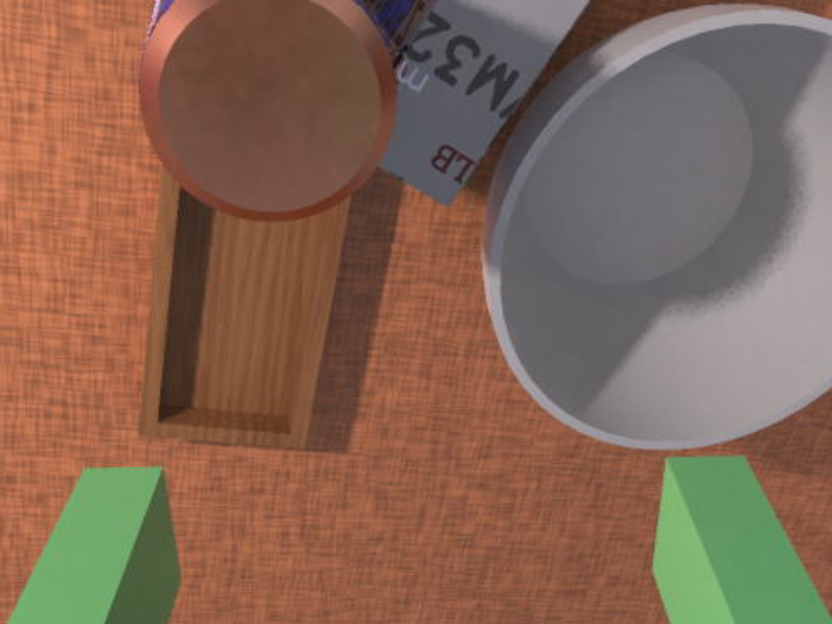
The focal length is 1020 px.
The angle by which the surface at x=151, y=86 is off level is 44 degrees.
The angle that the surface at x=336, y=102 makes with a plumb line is 90 degrees.
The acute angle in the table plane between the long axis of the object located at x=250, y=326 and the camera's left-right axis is 78 degrees.
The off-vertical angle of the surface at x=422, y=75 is 90 degrees.
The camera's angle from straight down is 29 degrees.
